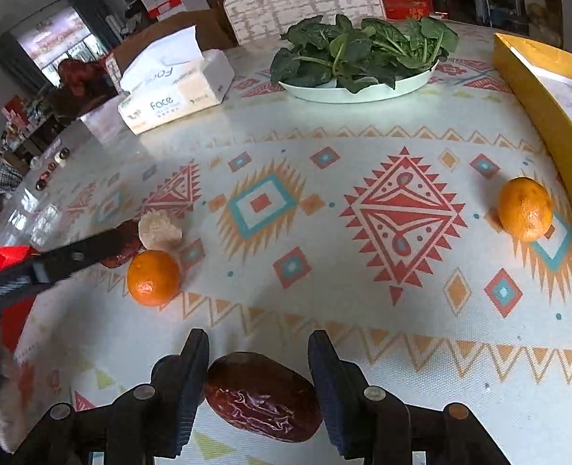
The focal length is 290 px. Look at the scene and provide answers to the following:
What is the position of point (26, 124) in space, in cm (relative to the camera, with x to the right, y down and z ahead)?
(-344.8, -162.5, 258.0)

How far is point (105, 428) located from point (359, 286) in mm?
120

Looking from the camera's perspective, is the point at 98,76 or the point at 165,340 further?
the point at 98,76

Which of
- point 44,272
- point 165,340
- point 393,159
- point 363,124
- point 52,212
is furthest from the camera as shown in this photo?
point 52,212

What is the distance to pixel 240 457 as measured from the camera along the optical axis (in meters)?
0.10

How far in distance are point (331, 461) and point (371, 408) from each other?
51mm

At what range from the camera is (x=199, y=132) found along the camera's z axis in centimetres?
29.0

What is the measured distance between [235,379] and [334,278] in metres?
0.07

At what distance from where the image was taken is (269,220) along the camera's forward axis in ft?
0.59

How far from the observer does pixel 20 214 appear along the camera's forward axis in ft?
1.42

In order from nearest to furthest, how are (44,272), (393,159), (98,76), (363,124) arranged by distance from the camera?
(44,272), (393,159), (363,124), (98,76)

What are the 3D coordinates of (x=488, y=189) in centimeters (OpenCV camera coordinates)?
(12.3, -2.9, 14.5)

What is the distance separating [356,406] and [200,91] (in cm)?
33.3

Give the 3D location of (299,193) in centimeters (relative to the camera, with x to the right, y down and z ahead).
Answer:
(0.9, -2.5, 18.6)

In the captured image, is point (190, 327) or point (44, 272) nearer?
point (44, 272)

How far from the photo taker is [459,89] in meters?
0.21

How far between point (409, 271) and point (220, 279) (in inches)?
4.09

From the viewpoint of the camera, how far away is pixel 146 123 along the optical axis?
334mm

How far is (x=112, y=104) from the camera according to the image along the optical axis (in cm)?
61.4

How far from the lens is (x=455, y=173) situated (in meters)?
0.16

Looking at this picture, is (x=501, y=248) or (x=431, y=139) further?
(x=431, y=139)

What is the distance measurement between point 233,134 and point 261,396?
23.1cm

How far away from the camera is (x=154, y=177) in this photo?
263 millimetres
